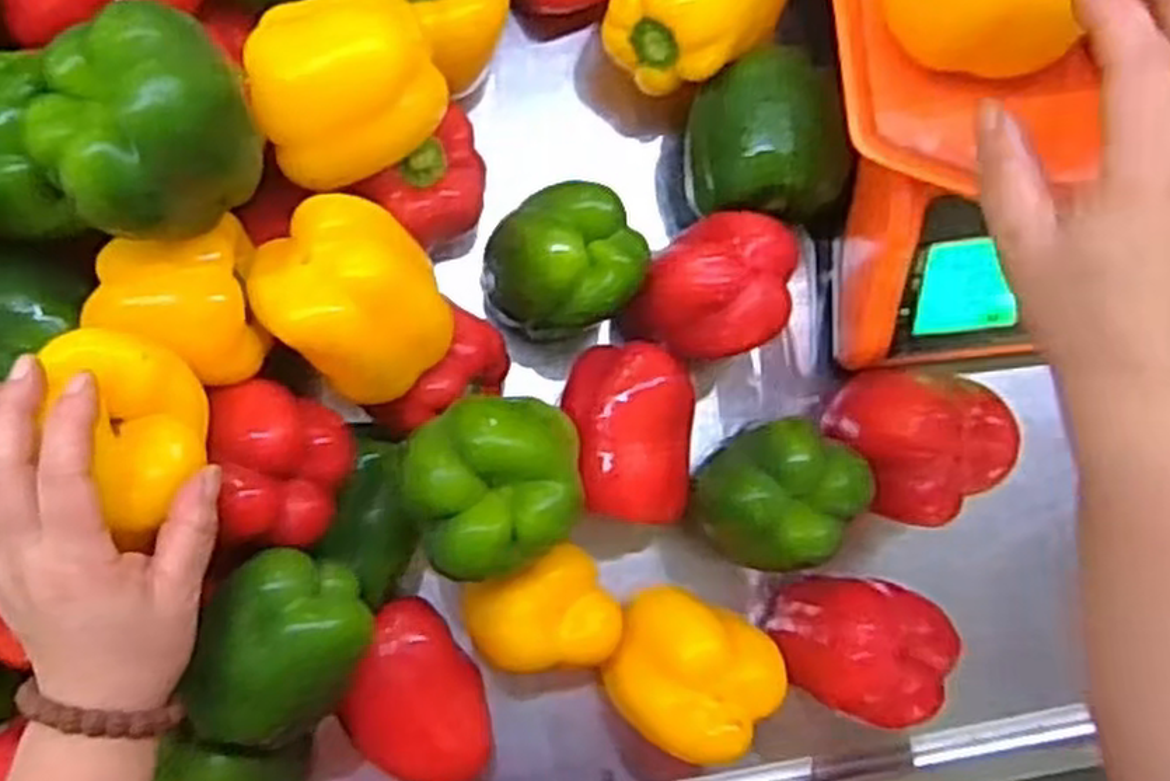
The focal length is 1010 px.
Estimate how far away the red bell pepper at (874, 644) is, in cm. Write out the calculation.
Edge pixels: (765, 630), (957, 630)
True size ≈ 10.1 cm
Size in pixels = 957 - 765 = 192 px
Distance from the camera = focal length * true size / size in pixels = 1010 * 10.1 / 192 = 53.1 cm
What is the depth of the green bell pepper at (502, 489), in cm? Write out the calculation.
Edge pixels: (482, 395), (482, 582)
True size ≈ 9.1 cm
Size in pixels = 582 - 395 = 187 px
Distance from the camera = focal length * true size / size in pixels = 1010 * 9.1 / 187 = 49.1 cm
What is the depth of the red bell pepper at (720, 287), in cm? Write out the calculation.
Edge pixels: (625, 311), (791, 311)
True size ≈ 8.9 cm
Size in pixels = 791 - 625 = 166 px
Distance from the camera = focal length * true size / size in pixels = 1010 * 8.9 / 166 = 54.2 cm
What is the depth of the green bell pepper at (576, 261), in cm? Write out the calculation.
Edge pixels: (483, 261), (651, 261)
True size ≈ 8.8 cm
Size in pixels = 651 - 483 = 168 px
Distance from the camera = focal length * true size / size in pixels = 1010 * 8.8 / 168 = 52.9 cm
